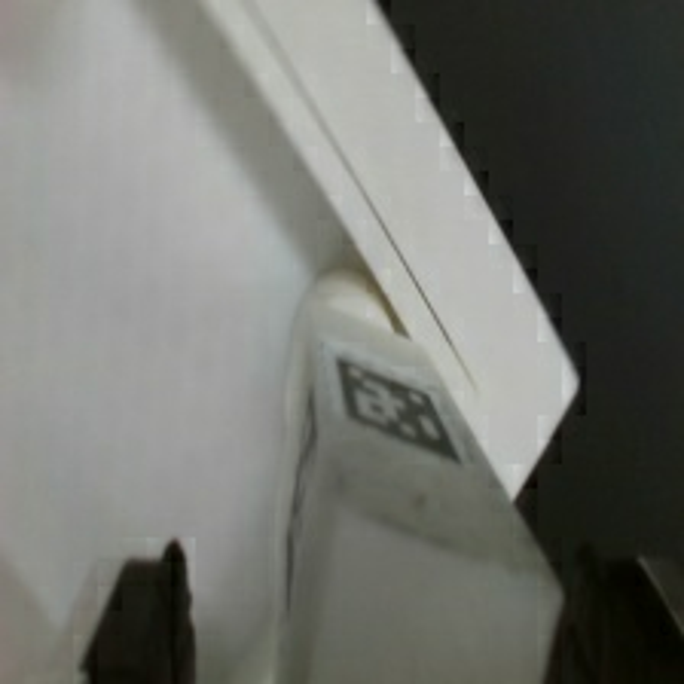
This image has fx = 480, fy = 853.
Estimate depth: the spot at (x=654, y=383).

0.166 meters

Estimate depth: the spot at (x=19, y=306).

0.146 meters

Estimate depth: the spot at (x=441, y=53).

0.147 meters

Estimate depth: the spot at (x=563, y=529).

0.171 meters

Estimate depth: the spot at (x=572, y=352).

0.163 meters

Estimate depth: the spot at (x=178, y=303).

0.148 meters

